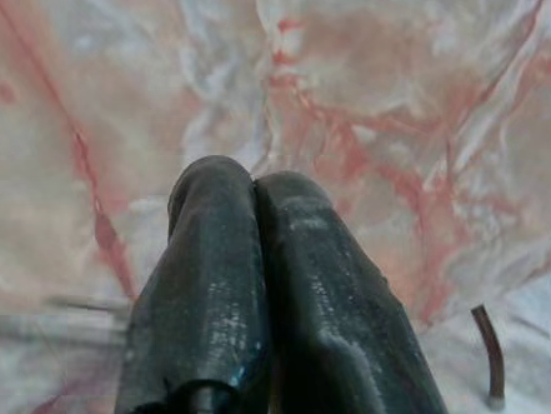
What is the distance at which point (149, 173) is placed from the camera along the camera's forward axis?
14.26 inches

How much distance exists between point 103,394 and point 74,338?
88 millimetres

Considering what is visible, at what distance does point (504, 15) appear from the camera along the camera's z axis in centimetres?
45.3

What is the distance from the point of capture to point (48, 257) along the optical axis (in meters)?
0.362

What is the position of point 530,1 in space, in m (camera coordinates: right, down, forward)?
(0.218, -0.176, 0.459)

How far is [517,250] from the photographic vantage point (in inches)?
28.01

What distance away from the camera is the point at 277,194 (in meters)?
0.082

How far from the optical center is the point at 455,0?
416 mm

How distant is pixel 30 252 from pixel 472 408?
31.10 inches

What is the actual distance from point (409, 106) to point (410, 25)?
0.239 ft

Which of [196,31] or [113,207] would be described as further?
[113,207]

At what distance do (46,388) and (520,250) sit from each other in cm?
60.8

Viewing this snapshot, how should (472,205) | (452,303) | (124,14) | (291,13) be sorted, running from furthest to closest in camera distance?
(452,303)
(472,205)
(291,13)
(124,14)

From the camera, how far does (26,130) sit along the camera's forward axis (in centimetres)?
30.3

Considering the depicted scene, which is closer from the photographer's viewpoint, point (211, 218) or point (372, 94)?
point (211, 218)

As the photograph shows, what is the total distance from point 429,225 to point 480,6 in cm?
23.0

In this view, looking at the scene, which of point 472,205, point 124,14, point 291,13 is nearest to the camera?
point 124,14

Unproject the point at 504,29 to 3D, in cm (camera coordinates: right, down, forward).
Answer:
(19.7, -15.4, 46.2)

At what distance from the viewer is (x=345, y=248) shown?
0.070 meters

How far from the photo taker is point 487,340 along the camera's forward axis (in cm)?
77.8

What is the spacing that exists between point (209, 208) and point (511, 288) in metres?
0.783

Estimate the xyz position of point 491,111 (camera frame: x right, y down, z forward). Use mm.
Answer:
(209, -93, 517)

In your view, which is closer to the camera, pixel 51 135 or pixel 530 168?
pixel 51 135
